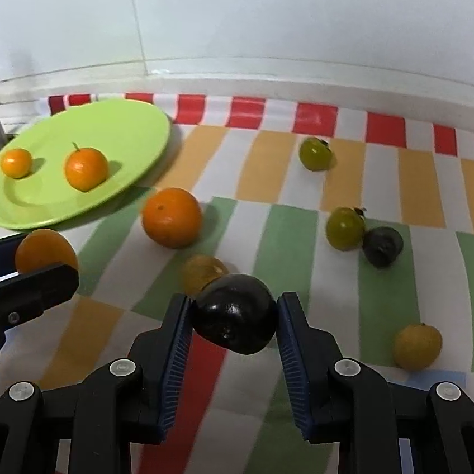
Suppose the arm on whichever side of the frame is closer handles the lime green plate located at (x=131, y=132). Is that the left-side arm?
Yes.
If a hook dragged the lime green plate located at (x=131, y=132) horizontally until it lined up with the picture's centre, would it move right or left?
Right.
